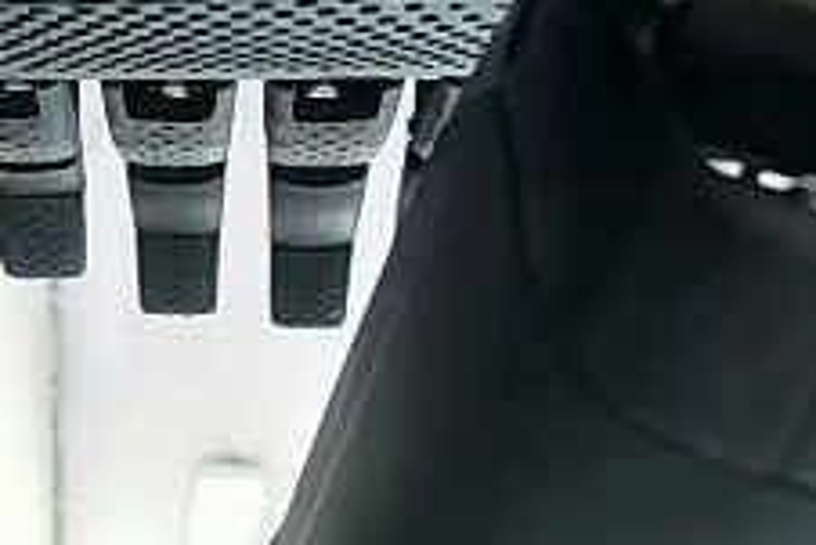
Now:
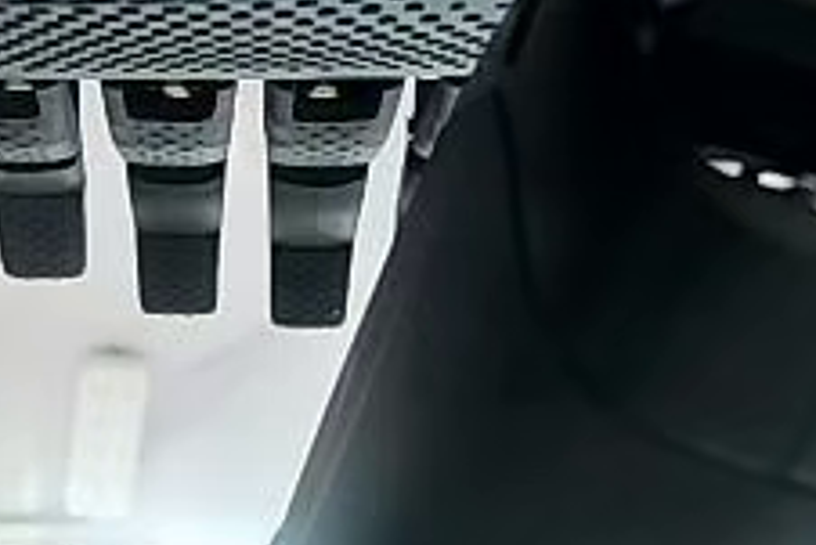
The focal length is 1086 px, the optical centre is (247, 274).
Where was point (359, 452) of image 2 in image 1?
on the gripper
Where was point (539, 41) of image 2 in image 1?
on the gripper
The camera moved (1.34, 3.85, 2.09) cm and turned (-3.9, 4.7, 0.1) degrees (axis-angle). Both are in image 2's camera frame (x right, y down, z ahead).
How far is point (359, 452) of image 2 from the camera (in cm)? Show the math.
Match in image 1: it moves with the camera, so can't triangulate
Depth by eye: about 6.7 cm
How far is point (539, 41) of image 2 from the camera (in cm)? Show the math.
Match in image 1: it moves with the camera, so can't triangulate
Depth by eye: about 5.8 cm
